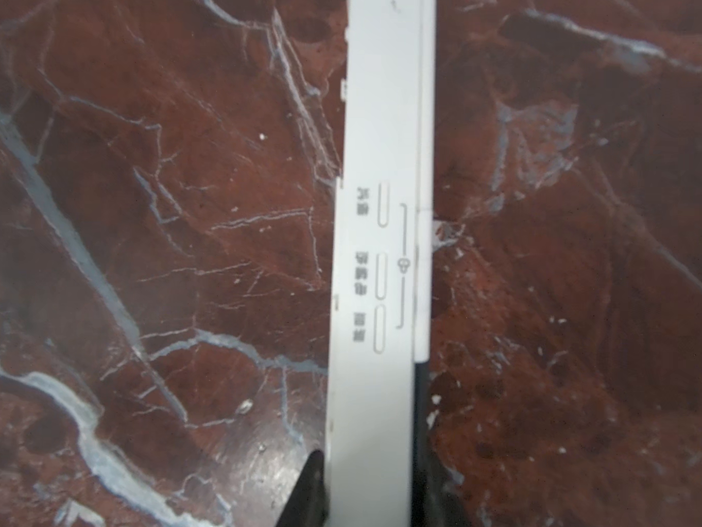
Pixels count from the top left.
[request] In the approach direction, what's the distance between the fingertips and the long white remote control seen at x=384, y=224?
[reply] The long white remote control seen at x=384, y=224 is 16mm ahead.
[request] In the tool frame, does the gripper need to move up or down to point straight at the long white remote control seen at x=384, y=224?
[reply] In the tool frame, pointing straight at the long white remote control seen at x=384, y=224 requires the gripper to move up.
